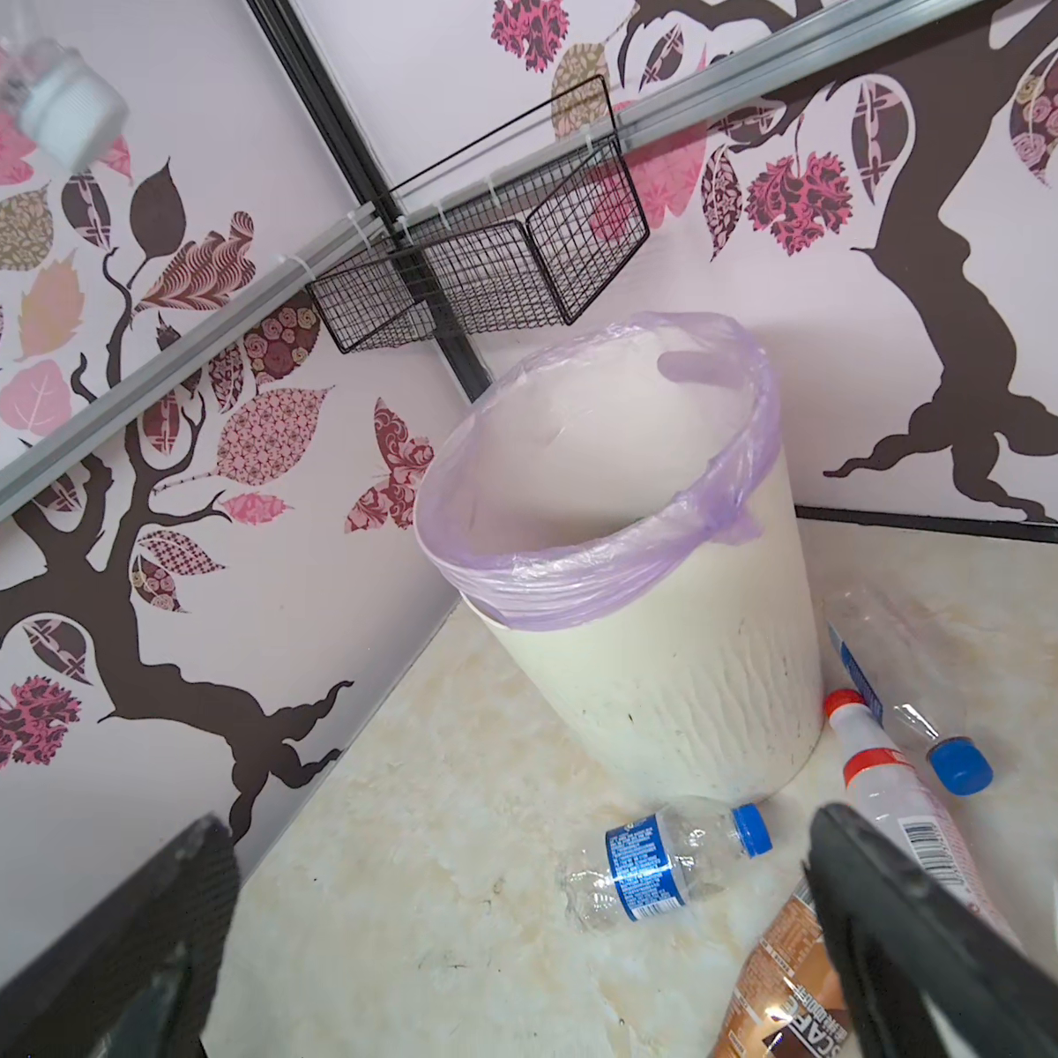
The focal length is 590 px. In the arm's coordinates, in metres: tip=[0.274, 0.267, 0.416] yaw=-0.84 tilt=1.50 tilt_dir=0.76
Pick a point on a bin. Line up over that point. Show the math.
Bin: pixel (659, 697)
Spot straight below the gripper: below the picture
Error right in the picture: about -0.006 m
Error up in the picture: about 0.208 m
Picture right, in the arm's axes = (cos(yaw), sin(yaw)) = (cos(-0.84), sin(-0.84)) = (0.667, -0.745)
Picture up, in the arm's axes = (-sin(yaw), cos(yaw)) = (0.745, 0.667)
Move = error right * picture right + error up * picture up = -0.006 * (0.667, -0.745) + 0.208 * (0.745, 0.667) = (0.151, 0.143) m
Goal = tip + move = (0.274, 0.267) + (0.151, 0.143) = (0.425, 0.410) m
Distance to move = sqrt(0.151^2 + 0.143^2) = 0.208 m
Lined up before the move (within 0.02 m)? 0.208 >= 0.02, so no
